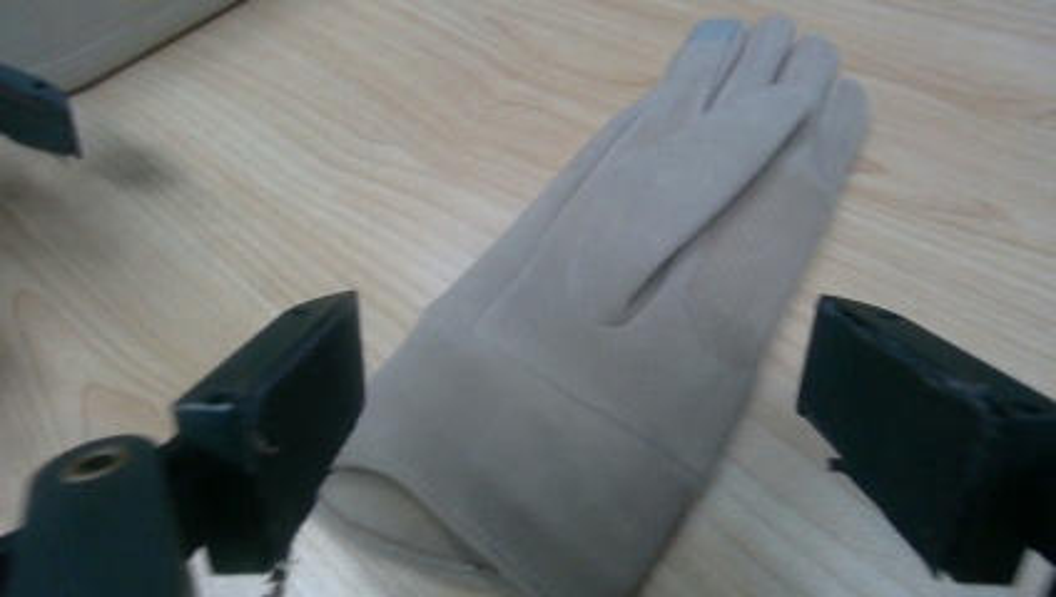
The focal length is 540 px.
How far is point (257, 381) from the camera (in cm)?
6.4
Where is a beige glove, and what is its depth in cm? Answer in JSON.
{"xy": [559, 391], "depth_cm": 14.9}
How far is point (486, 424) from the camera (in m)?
0.141
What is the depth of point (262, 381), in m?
0.064
